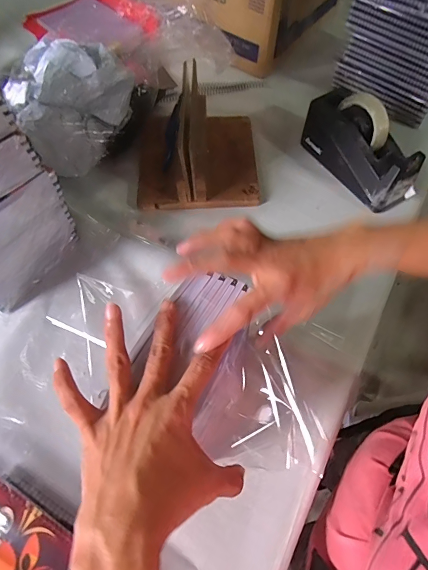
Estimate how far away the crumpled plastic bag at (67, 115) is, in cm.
61.2
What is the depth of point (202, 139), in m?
0.564
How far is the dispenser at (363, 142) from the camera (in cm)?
60.0
